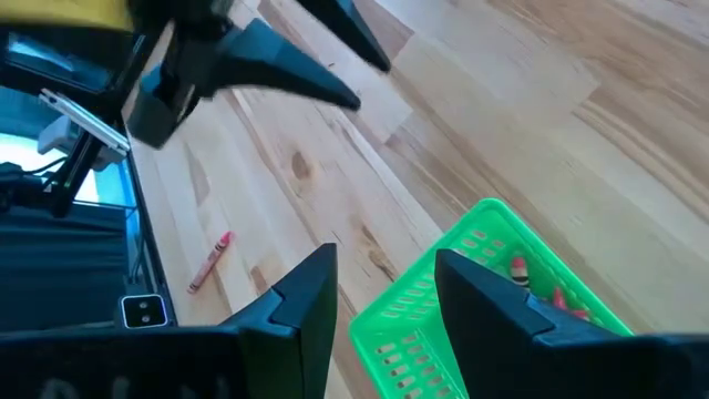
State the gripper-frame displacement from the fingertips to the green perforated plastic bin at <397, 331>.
1.1 cm right, 9.9 cm down and 8.5 cm forward to reach the green perforated plastic bin.

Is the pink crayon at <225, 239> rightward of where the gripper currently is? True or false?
false

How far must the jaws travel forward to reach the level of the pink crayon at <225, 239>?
I'd say 25.0 cm.

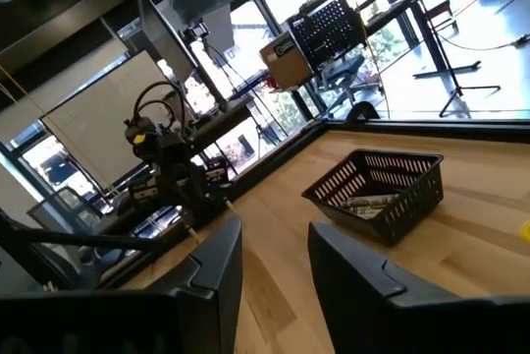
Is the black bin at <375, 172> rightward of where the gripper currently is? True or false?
true

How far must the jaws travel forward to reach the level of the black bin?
I'd say 32.5 cm.

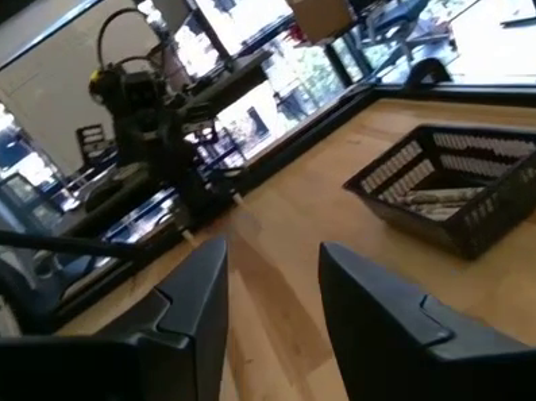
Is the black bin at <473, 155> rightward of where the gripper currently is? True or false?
true

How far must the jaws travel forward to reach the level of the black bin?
I'd say 29.0 cm.

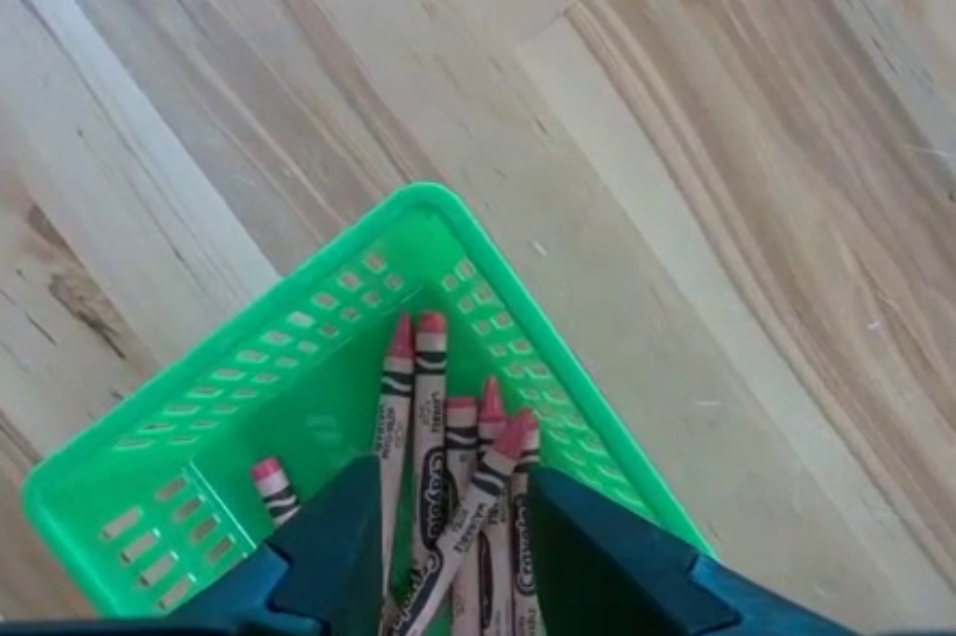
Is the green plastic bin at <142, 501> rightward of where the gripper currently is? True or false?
false

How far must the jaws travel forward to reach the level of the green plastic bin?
I'd say 5.7 cm.

